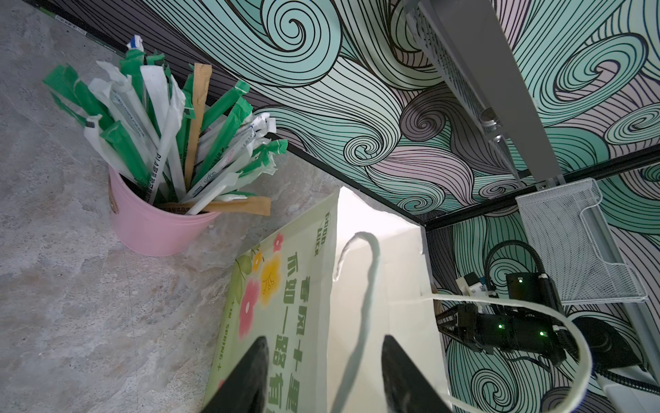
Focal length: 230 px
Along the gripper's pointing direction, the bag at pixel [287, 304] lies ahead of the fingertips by 83 millimetres.
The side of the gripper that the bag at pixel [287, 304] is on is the left.
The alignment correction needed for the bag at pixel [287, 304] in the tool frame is 33 millimetres left and 71 millimetres down.
